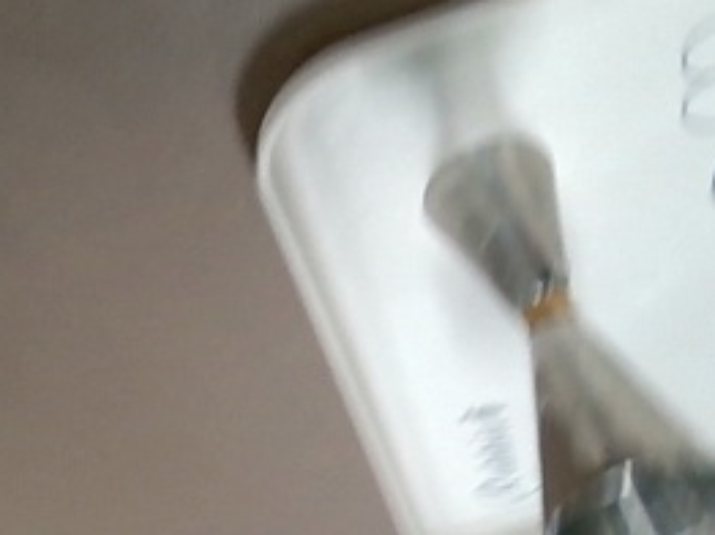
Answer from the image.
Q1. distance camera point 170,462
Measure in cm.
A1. I'd estimate 39.2 cm.

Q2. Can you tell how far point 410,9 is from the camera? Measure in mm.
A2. 270 mm.

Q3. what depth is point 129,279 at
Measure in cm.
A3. It's 31.5 cm away.

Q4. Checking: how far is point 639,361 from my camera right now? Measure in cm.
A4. It's about 41.3 cm away.

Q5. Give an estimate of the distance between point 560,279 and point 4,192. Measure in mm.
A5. Around 157 mm.

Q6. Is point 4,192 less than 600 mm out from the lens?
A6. Yes

